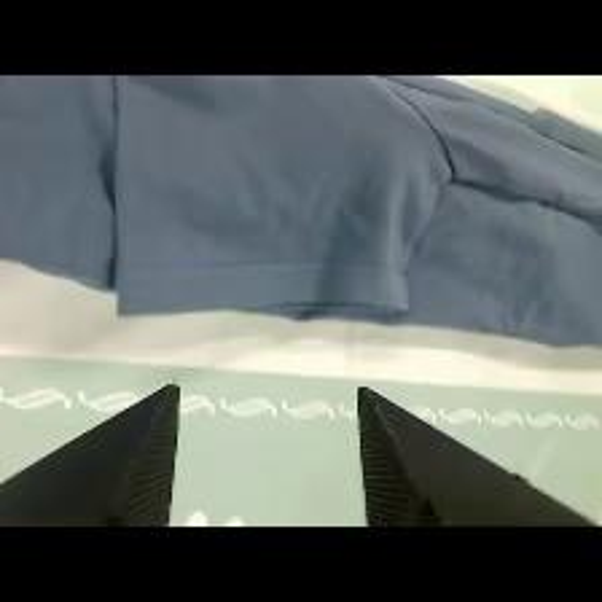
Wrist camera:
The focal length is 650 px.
point [364, 227] rearward offset from point [28, 98]:
0.072 metres
point-to-point distance point [173, 275]–point [25, 428]:
0.095 metres
point [364, 227]–point [353, 425] distance:
0.109 metres
